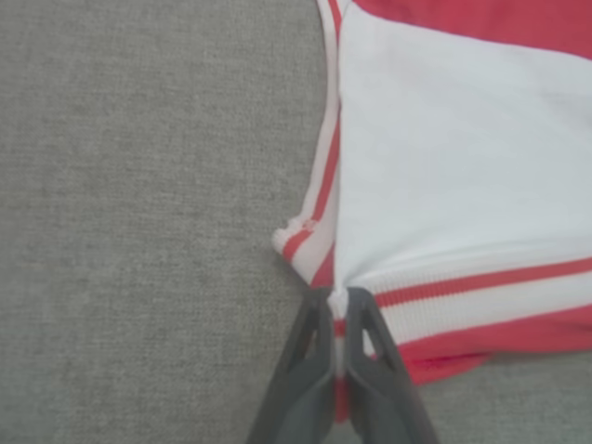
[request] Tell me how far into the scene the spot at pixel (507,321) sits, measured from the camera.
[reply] About 0.123 meters from the camera.
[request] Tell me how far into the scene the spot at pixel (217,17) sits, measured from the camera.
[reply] About 0.176 meters from the camera.
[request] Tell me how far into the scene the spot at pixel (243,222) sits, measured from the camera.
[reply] About 0.136 meters from the camera.
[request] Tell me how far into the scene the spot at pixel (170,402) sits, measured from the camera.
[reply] About 0.112 meters from the camera.
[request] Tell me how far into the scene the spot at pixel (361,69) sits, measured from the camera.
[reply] About 0.167 meters from the camera.
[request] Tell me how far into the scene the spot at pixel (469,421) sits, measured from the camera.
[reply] About 0.117 meters from the camera.
